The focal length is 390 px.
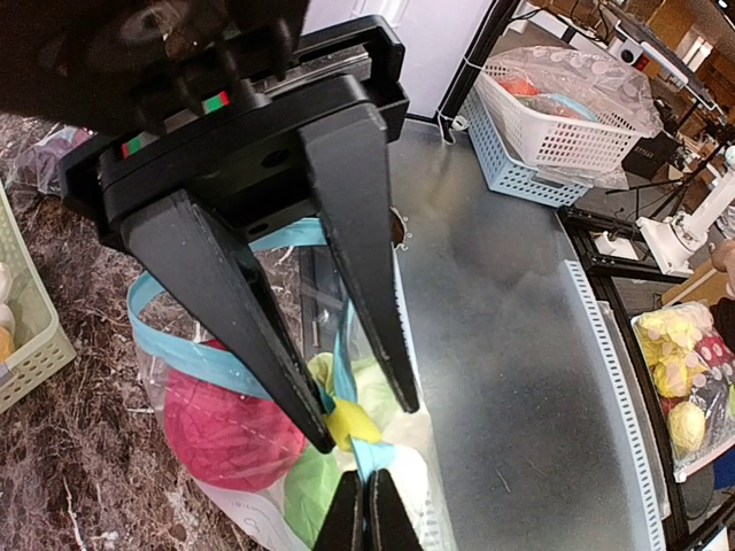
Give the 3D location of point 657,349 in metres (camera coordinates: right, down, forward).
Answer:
(0.535, 0.129, 0.555)

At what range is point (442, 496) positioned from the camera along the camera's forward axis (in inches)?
13.84

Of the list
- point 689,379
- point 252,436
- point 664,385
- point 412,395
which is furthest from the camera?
point 664,385

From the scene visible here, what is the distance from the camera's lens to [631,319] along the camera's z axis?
60.8 centimetres

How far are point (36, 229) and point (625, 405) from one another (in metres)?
0.869

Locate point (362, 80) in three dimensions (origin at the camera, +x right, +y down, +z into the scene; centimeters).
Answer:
(0.1, -5.9, 10.8)

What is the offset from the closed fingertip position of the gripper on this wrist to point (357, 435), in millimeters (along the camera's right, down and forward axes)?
(-2, -13, 3)

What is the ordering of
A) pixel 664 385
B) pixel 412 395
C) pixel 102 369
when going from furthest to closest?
pixel 664 385 > pixel 102 369 > pixel 412 395

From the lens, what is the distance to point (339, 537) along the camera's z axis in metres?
0.063

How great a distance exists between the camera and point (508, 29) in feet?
1.841

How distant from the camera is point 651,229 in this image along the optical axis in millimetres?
737

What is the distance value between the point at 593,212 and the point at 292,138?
0.815 metres

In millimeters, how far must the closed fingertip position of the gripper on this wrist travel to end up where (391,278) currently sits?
54

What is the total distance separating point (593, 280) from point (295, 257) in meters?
0.525

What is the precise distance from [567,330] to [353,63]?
0.562 metres

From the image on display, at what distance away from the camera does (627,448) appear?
450 millimetres

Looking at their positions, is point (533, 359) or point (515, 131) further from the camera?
point (515, 131)

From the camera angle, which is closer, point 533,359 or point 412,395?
point 412,395

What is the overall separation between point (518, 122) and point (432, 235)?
233 millimetres

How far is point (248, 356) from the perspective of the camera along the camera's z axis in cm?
9.0

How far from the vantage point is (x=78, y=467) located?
0.272 m

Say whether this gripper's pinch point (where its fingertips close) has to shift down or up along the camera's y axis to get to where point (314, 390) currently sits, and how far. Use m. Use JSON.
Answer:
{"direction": "up", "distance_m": 0.022}

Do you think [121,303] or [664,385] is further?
[664,385]

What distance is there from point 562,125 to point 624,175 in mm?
221

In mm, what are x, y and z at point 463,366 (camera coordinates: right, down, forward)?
(126, 107, 452)

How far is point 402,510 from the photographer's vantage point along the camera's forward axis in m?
0.071

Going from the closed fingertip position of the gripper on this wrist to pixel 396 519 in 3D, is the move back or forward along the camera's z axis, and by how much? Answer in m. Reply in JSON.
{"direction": "back", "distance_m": 0.025}
